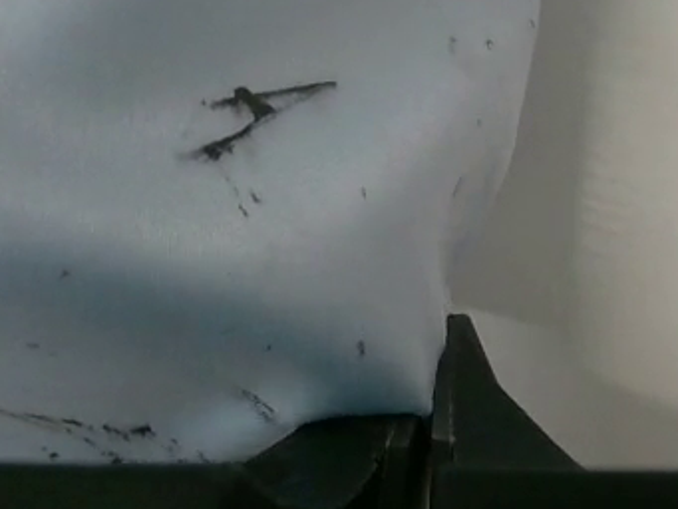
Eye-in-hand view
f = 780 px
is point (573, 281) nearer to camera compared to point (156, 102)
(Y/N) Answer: N
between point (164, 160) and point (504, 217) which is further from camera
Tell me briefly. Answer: As for point (164, 160) and point (504, 217), the farther away is point (504, 217).
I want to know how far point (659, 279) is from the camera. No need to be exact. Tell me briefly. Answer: Looking through the camera, point (659, 279) is about 0.16 m away.
